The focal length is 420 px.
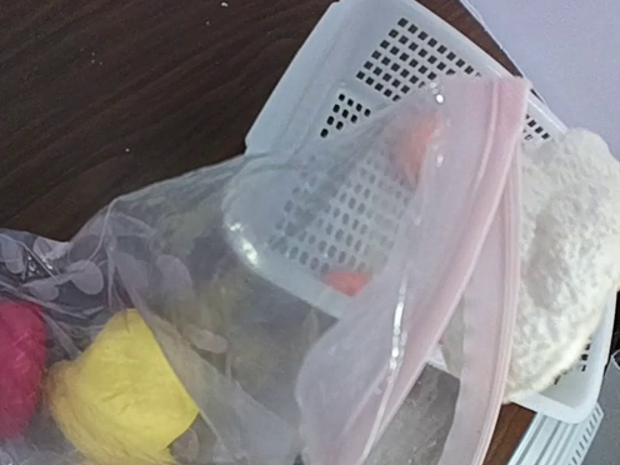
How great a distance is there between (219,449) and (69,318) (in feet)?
0.42

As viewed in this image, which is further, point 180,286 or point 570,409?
point 570,409

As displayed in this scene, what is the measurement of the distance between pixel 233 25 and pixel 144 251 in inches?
9.31

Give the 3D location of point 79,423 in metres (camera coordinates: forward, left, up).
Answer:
(0.206, 0.137, -0.111)

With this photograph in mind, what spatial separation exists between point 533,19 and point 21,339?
2.238 feet

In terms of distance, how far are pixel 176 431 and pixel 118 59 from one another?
11.60 inches

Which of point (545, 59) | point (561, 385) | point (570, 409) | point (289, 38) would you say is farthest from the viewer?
point (545, 59)

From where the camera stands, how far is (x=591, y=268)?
18.1cm

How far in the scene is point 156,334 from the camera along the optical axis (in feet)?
0.73

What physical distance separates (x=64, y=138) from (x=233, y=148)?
0.14 metres

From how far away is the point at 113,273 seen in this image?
257mm

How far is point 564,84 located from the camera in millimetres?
529

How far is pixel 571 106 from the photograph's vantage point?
54.5 centimetres

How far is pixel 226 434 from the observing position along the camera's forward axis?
21.6 cm

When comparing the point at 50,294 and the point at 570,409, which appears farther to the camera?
the point at 570,409

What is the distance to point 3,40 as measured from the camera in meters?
0.28

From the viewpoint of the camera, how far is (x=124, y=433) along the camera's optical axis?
20.5 cm

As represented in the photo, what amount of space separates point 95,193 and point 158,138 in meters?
0.07

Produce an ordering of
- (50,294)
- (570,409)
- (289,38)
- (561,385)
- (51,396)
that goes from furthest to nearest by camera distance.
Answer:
(289,38), (561,385), (570,409), (50,294), (51,396)

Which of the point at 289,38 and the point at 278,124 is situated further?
the point at 289,38

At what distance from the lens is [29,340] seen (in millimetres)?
210

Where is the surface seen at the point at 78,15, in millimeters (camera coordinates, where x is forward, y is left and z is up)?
(310, 210, 200)

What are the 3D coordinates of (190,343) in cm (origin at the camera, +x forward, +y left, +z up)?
(23.2, 6.9, -6.4)
